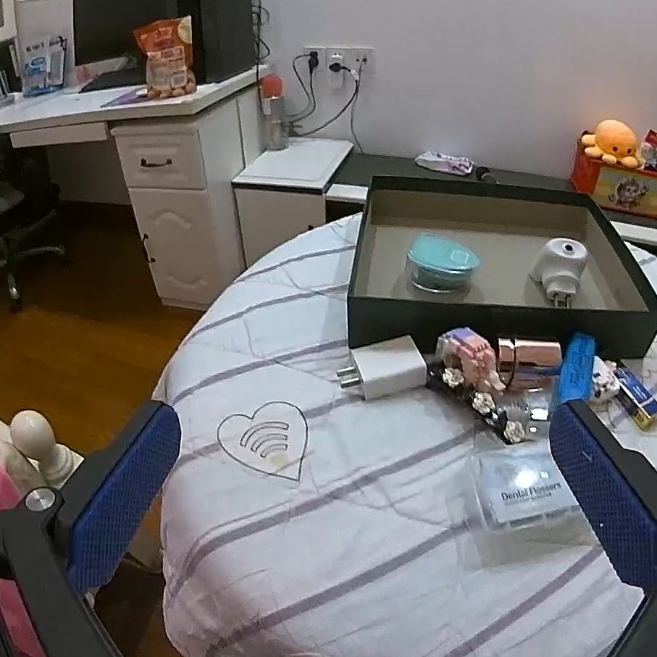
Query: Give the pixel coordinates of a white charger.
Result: (387, 369)
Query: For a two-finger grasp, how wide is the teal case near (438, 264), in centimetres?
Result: About 6.6 centimetres
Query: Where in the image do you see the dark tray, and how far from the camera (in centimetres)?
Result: (371, 313), 34.7 centimetres
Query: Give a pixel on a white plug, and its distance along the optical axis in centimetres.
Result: (560, 269), 39.8 centimetres
